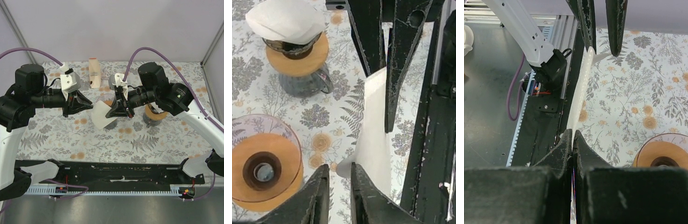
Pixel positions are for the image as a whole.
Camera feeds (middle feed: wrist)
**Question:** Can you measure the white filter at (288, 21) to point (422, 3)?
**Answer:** About 401 mm

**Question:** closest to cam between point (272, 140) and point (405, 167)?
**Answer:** Point (272, 140)

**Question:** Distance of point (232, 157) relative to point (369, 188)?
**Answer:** About 380 mm

